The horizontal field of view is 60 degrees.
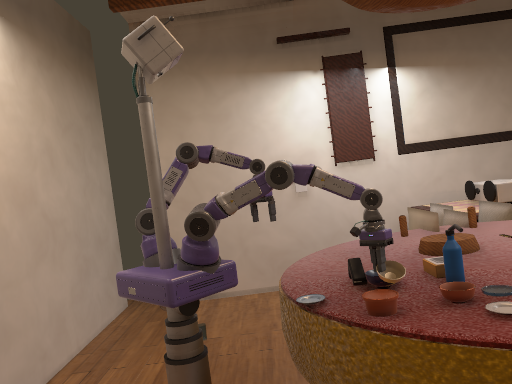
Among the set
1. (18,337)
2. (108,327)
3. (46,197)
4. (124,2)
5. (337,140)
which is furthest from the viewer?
(337,140)

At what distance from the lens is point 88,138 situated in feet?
14.05

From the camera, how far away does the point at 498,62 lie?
448.9 cm

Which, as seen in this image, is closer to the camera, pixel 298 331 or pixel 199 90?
pixel 298 331

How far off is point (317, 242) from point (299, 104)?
57.05 inches

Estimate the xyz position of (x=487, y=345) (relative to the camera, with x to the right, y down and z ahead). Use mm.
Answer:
(539, 357, 1021)

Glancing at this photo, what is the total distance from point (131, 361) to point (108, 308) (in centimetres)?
118.6

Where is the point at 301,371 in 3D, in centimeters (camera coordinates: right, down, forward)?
(16.6, 65.3, 159.6)

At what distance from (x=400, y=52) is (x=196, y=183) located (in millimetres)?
2497

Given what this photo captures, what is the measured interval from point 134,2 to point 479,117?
3.54 metres

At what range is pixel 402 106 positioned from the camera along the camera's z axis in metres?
4.51

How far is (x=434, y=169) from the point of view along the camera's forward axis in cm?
455.0

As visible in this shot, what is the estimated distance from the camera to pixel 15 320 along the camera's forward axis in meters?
2.72

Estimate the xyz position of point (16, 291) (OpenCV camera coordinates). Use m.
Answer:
(-1.512, 0.628, 2.770)

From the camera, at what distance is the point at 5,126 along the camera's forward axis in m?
2.88

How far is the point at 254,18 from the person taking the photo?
453.3 cm

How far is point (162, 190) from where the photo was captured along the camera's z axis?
1603mm

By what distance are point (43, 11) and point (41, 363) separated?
2772mm

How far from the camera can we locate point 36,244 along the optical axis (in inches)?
121.20

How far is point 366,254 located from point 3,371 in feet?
7.12

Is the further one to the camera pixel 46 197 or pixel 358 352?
pixel 46 197

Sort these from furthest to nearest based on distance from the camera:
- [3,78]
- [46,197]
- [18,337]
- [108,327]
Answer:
1. [108,327]
2. [46,197]
3. [3,78]
4. [18,337]

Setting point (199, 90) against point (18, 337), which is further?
point (199, 90)
